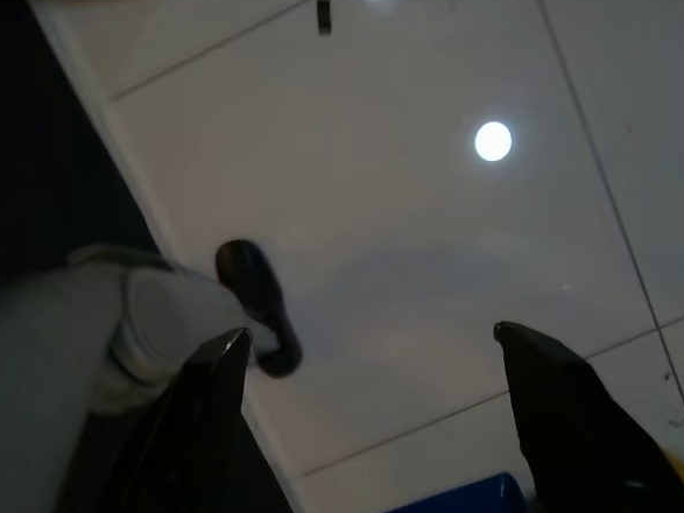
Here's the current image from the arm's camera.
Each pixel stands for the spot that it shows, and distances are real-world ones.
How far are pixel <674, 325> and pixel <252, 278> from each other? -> 56.6 cm.
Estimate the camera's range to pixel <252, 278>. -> 61.5 cm.
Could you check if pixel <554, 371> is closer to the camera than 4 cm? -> No.
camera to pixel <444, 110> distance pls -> 60.7 cm.
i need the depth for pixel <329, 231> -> 62.3 cm.
